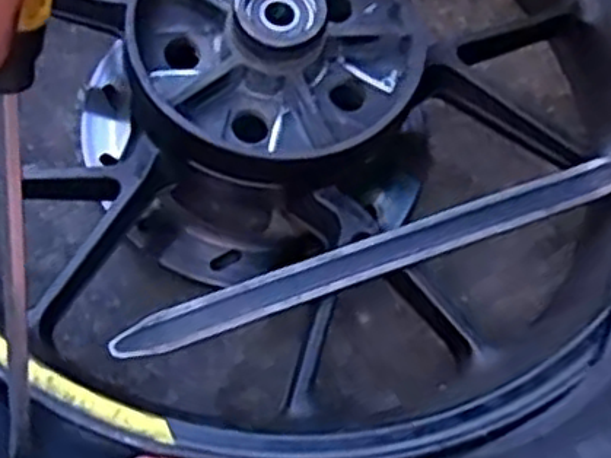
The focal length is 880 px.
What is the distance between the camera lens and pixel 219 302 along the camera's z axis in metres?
0.439

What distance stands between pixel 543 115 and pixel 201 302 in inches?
11.71

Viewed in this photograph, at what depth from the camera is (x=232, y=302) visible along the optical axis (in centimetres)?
44.0

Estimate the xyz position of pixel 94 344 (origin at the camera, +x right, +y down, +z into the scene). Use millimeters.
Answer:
(-124, 68, 499)

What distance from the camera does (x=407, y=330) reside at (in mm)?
532

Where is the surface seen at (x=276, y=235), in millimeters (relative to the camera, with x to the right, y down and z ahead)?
(-19, 4, 536)

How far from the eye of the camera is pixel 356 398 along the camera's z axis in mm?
515

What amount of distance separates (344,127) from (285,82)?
40mm

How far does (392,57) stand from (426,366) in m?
0.180

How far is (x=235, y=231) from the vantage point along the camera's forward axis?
537mm

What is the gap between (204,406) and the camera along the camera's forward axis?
1.629 ft

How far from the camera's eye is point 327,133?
468 mm

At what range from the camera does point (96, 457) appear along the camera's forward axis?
37.3cm

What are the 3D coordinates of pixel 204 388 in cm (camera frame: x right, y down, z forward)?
(-5.9, 9.2, 50.0)

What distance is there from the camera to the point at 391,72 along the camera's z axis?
0.490 m
